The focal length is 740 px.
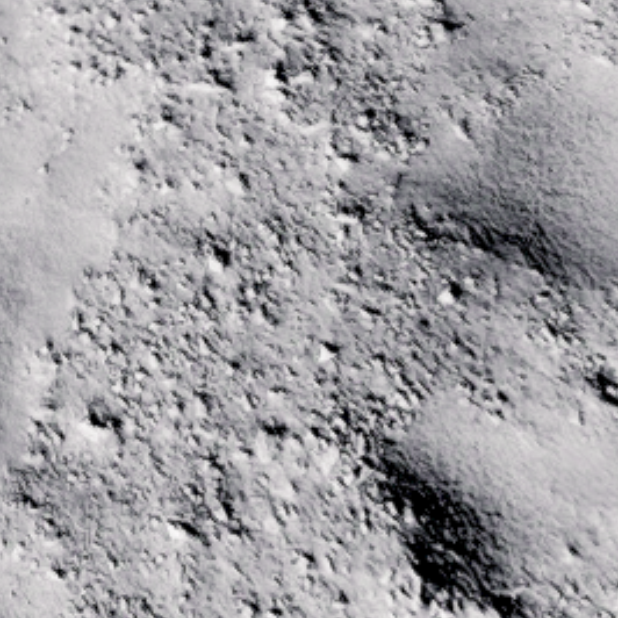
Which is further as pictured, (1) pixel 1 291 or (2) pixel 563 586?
(1) pixel 1 291

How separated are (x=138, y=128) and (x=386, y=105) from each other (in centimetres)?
114

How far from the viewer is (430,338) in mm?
2855

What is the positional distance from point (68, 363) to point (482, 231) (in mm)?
1804

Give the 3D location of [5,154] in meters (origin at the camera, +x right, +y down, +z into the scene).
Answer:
(-1.50, -0.75, 3.62)

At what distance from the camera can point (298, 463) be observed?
278 cm

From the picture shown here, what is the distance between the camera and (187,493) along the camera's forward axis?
284cm

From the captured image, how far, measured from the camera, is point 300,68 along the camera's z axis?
11.2 ft

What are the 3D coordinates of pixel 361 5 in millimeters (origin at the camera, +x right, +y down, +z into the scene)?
(220, -1346, 3464)

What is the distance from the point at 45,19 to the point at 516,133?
2.43m

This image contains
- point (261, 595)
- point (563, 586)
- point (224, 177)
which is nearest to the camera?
point (563, 586)

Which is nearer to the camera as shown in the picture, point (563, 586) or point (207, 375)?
point (563, 586)

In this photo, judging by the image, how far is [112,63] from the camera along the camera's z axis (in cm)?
364

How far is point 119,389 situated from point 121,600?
0.85 meters

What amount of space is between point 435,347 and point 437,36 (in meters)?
1.41

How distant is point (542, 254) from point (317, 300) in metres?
0.87

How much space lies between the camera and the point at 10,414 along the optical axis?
3.14 meters

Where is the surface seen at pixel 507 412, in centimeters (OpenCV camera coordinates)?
(71, 38, 271)

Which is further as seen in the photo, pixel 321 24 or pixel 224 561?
pixel 321 24

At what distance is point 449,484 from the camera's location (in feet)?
8.69

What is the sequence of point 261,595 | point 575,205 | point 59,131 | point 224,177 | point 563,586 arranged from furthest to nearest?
point 59,131
point 224,177
point 575,205
point 261,595
point 563,586

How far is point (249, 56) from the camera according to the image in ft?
11.4

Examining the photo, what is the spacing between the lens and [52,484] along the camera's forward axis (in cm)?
298
